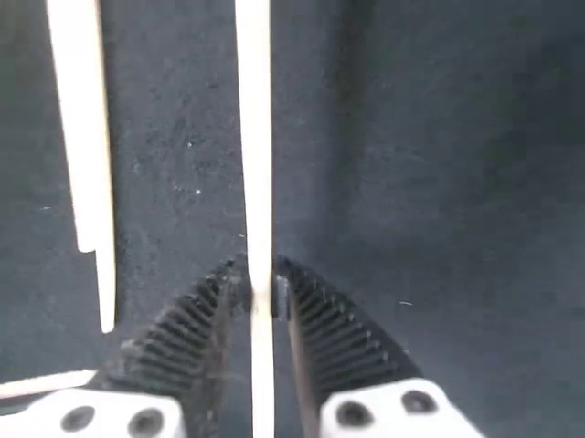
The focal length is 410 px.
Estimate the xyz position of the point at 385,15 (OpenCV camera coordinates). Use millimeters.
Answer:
(30, -61, 127)

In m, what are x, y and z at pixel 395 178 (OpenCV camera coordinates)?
(0.038, -0.013, 0.147)

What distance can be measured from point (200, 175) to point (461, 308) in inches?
4.57

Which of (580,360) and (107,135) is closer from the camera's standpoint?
(107,135)

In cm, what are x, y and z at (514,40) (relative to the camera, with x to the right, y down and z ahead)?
(7.1, -5.5, 13.1)

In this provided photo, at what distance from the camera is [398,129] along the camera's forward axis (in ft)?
0.462

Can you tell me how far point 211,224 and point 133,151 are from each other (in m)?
0.036

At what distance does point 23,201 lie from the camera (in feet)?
0.476

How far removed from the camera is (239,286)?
0.118 m

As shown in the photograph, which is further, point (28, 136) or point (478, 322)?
point (478, 322)

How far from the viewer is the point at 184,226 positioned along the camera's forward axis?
151 mm

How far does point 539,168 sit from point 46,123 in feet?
0.555

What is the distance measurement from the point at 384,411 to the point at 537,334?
137mm

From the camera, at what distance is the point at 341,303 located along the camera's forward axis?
10.8 cm

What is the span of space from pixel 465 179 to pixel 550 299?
6.8 centimetres

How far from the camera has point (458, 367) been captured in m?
0.180

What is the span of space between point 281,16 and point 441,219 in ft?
0.294

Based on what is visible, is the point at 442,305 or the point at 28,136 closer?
the point at 28,136

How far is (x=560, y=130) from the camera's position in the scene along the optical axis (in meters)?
0.143

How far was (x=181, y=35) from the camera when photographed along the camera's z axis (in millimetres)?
127

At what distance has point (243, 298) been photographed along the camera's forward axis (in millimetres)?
121
